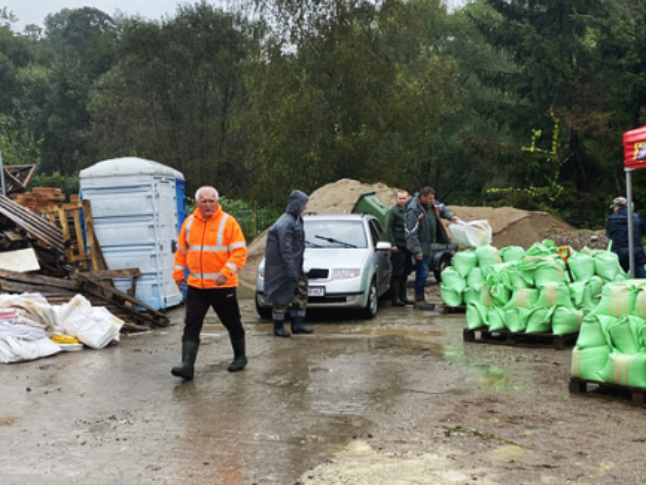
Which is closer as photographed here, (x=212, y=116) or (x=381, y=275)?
(x=381, y=275)

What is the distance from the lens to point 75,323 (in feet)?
35.2

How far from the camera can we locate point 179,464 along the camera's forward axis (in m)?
5.39

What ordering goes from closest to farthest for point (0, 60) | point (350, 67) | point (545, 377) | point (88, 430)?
point (88, 430), point (545, 377), point (350, 67), point (0, 60)

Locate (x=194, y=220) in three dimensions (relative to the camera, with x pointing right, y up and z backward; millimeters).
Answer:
(-1353, 224, -8187)

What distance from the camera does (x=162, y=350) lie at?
10.2m

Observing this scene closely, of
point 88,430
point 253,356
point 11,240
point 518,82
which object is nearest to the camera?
point 88,430

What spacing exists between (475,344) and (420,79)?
16.4 metres

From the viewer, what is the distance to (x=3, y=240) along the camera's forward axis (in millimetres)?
11971

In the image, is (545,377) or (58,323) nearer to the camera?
(545,377)

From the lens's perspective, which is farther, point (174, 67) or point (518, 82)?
point (174, 67)

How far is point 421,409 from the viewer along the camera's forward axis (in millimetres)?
6760

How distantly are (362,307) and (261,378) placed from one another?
4.06 meters

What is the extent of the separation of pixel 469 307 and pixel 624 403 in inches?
141

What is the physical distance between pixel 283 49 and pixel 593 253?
1506 centimetres

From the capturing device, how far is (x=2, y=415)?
274 inches

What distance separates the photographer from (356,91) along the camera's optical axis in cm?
2308

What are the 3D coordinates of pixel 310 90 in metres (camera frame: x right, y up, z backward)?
(-0.38, 4.36, -22.75)

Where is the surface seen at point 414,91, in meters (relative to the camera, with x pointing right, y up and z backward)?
(2.71, 4.48, -23.77)

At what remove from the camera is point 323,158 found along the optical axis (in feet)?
76.7

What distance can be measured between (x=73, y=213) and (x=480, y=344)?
739 cm

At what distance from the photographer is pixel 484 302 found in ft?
33.5

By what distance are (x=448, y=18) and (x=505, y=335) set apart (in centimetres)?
3503
